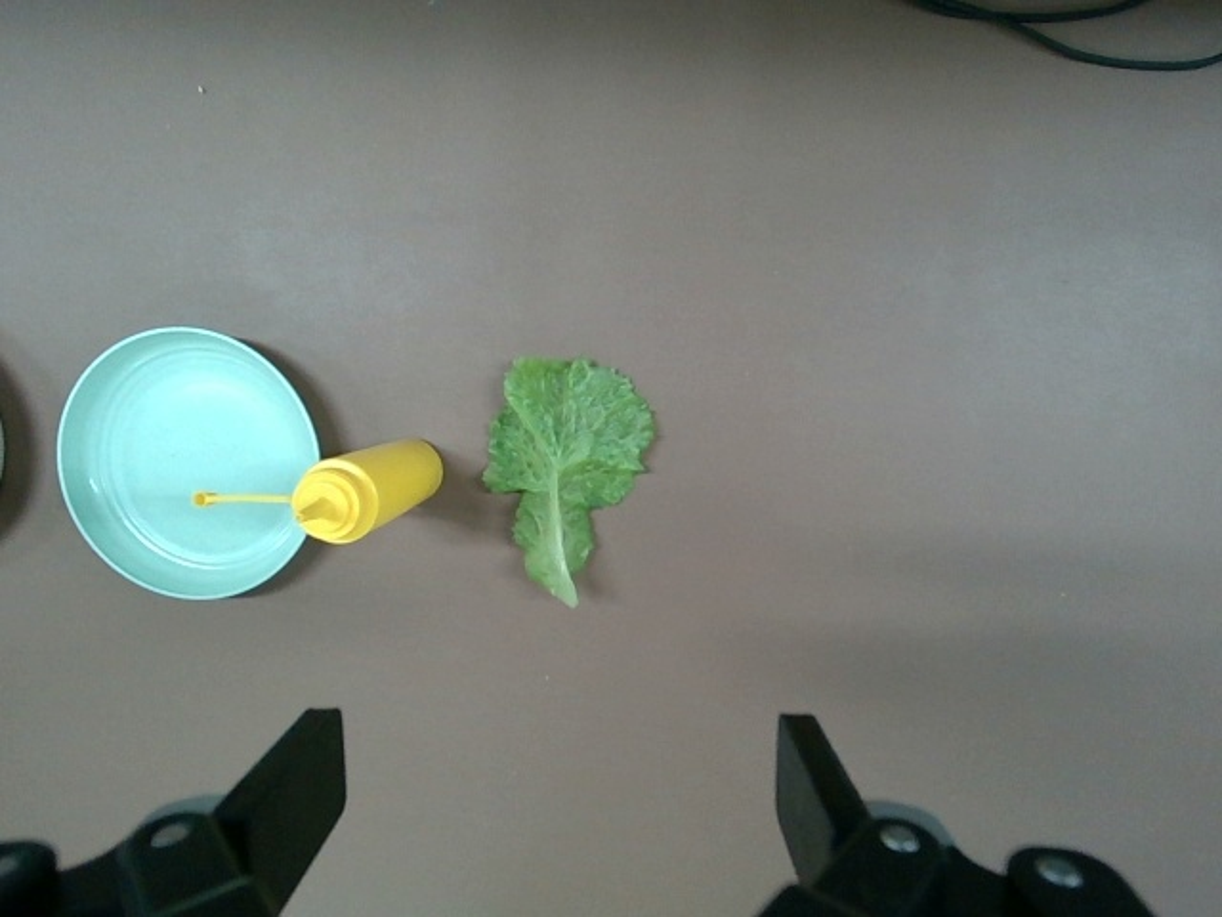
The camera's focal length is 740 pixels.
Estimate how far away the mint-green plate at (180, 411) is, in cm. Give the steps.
True size: about 19.7 cm
Opposite edges: (162, 592), (208, 331)
Size in the image = sqrt((208 - 162)^2 + (592 - 331)^2) = 265 px
Depth = focal length * true size / size in the image = 740 * 19.7 / 265 = 55.0 cm
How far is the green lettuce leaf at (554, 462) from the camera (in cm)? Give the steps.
True size: about 13.8 cm
Opposite edges: (516, 539), (603, 367)
Size in the image = sqrt((603 - 516)^2 + (539 - 367)^2) = 193 px
Depth = focal length * true size / size in the image = 740 * 13.8 / 193 = 52.9 cm
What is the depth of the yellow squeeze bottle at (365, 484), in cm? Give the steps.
True size: about 4.3 cm
Opposite edges: (350, 453), (384, 521)
Size in the image = sqrt((384 - 350)^2 + (521 - 453)^2) = 76 px
Depth = focal length * true size / size in the image = 740 * 4.3 / 76 = 41.9 cm
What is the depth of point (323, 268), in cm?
53.3
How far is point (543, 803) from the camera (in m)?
0.57
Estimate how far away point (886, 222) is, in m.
0.51
